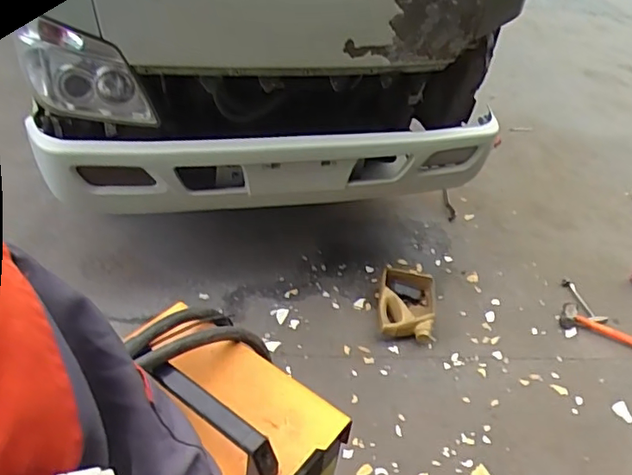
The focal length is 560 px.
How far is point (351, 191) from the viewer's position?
6.145ft

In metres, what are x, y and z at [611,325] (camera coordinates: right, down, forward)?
(1.144, 0.338, 2.152)

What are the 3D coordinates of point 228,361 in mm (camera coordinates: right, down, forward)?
(-128, 179, 807)

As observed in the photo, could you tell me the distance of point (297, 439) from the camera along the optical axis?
2.319 ft

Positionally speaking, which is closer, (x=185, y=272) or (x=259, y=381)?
(x=259, y=381)

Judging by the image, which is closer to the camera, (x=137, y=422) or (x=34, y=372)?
(x=34, y=372)

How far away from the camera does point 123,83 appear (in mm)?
1595

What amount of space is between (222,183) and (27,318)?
153.6 centimetres

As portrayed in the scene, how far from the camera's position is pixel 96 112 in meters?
1.64

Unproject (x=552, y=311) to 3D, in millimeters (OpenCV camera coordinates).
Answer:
(920, 287, 2168)

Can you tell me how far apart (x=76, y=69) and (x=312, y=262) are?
3.632 ft

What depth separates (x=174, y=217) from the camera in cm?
217.6

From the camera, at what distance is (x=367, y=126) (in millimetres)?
1824

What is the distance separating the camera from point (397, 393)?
5.942ft

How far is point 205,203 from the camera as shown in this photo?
1.80 metres

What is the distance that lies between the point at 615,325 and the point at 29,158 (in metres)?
2.19

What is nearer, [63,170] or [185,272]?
[63,170]

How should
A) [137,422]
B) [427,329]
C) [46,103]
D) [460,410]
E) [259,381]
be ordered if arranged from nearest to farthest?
[137,422] < [259,381] < [46,103] < [460,410] < [427,329]

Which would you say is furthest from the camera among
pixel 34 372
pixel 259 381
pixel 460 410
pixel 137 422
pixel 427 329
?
pixel 427 329

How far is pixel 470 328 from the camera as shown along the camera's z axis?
2044 mm

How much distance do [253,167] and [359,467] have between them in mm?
946

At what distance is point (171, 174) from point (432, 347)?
3.414 ft

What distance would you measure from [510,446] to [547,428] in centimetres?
13.4
